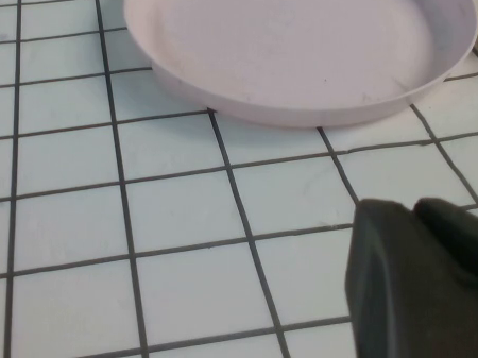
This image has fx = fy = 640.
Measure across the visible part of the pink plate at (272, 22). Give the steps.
Actual size ≈ 17.7 cm
Edges: (126, 23), (477, 23)
Size in pixels = 477 - 126 = 351 px
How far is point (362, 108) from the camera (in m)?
0.287
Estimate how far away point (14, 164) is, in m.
0.295
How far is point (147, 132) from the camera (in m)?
0.305
